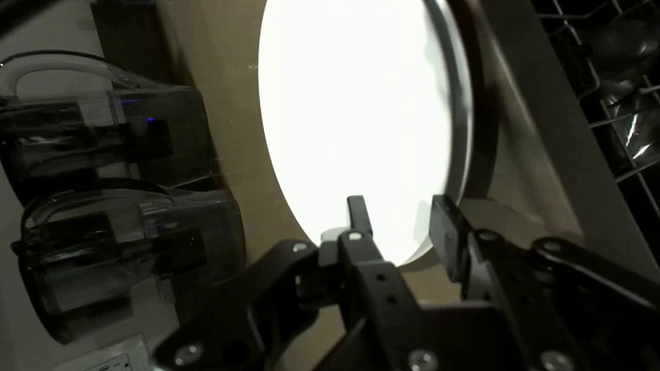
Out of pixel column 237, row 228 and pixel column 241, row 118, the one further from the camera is pixel column 237, row 228.
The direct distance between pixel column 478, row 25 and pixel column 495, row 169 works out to 6 cm.
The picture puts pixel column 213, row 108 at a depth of 55 cm.
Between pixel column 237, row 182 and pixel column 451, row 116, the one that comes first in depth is pixel column 451, row 116.
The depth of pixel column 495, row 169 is 17 cm.
